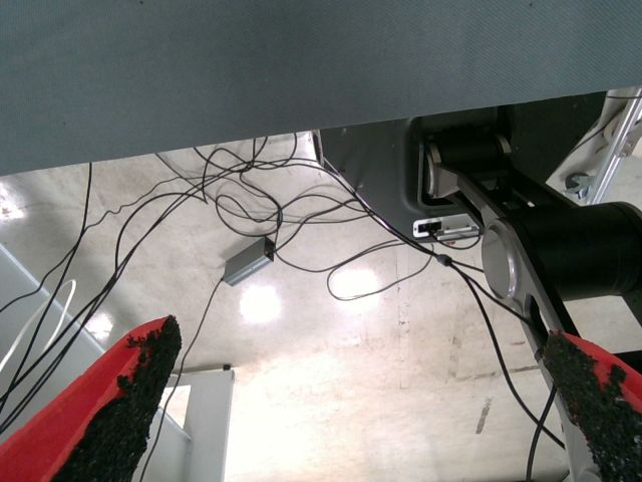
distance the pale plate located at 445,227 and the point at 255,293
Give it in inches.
That's roughly 36.8in.

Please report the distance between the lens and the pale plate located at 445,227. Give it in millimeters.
I'd estimate 997mm.

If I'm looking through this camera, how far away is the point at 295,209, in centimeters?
I'd estimate 135.2cm.

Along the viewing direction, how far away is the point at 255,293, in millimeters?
Estimated at 1660mm.

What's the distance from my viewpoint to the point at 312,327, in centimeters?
The point at 312,327 sits about 186.9cm away.

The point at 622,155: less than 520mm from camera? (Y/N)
N

